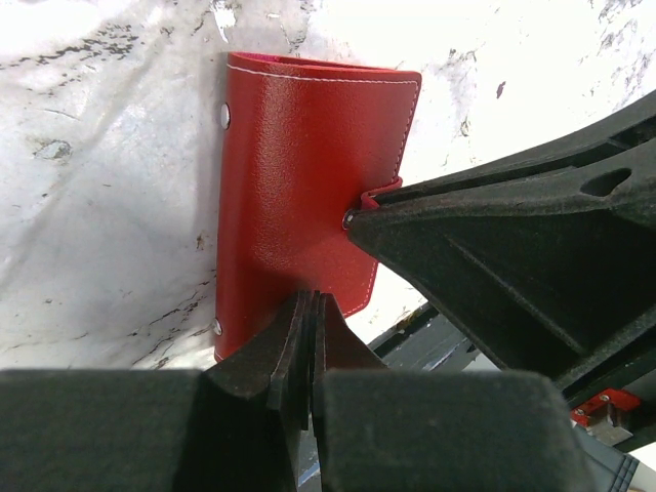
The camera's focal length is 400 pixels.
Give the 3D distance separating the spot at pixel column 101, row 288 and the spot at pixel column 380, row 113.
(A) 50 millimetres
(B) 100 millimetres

B

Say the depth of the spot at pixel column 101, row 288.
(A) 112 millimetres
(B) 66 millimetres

A

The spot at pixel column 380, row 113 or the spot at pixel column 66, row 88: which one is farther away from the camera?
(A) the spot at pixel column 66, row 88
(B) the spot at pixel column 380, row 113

B

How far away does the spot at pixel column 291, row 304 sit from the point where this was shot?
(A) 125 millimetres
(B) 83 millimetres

A

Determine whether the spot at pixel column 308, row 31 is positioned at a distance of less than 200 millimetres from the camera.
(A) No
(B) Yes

B

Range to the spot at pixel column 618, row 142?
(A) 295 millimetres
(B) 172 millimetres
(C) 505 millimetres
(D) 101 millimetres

D

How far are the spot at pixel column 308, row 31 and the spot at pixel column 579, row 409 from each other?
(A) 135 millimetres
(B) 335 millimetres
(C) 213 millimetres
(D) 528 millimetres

A

